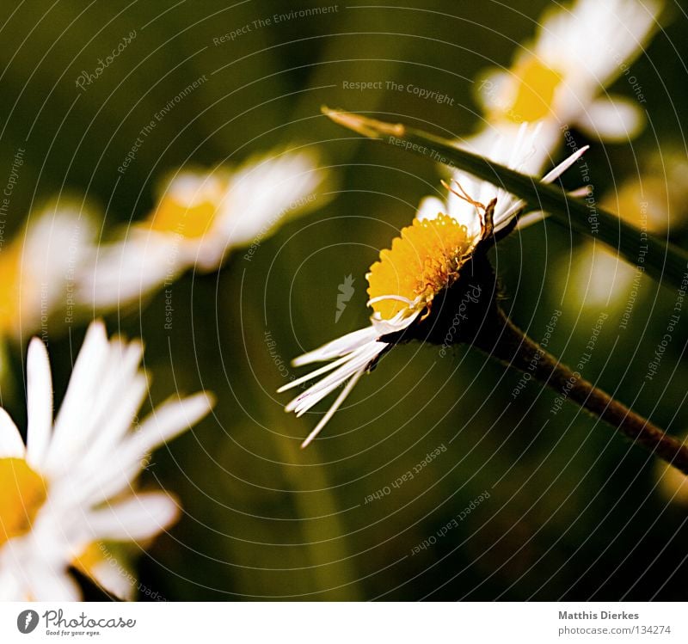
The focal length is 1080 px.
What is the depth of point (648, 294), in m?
0.073
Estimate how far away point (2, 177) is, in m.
0.071
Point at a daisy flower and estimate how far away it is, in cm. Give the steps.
Location: (415, 278)
Opposite edges: (297, 414), (537, 131)
Span in the image = √((537 - 297)² + (414 - 131)²) = 371 px
Actual span ≈ 2.0 cm
Depth = focal length · actual span / span in the image = 1080 · 2.0 / 371 = 5.8 cm
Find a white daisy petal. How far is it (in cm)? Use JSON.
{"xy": [39, 403], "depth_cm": 6.9}
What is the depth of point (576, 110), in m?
0.076
